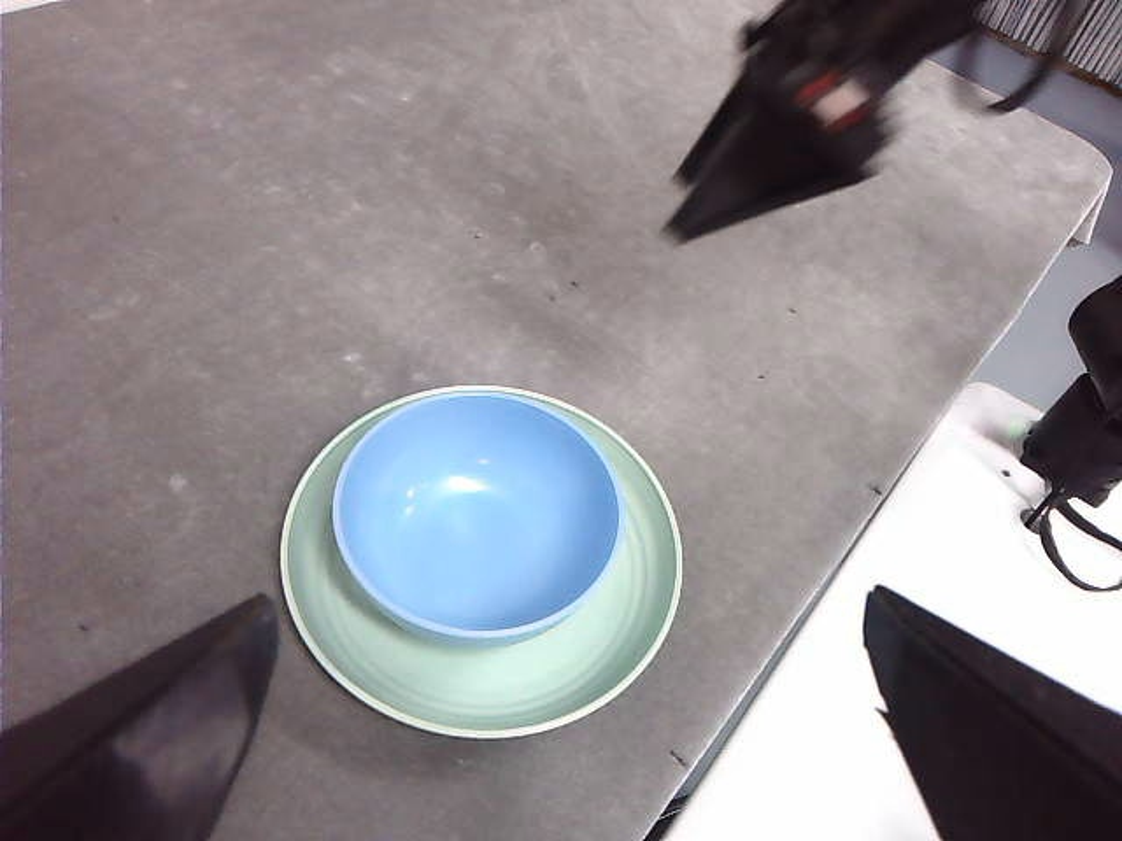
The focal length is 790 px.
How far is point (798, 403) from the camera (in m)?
0.538
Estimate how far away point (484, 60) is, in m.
0.751
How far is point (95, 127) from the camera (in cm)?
59.1
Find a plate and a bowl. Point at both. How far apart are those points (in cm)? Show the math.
Plate: pixel (640, 580), depth ≈ 42.0 cm
Bowl: pixel (475, 508), depth ≈ 43.8 cm
Gap across the image ≈ 9.6 cm
Depth gap = 43.8 − 42.0 = 1.8 cm
Straight-line distance = √(gap across the image² + depth gap²) = √(9.6² + 1.8²) = 9.8 cm
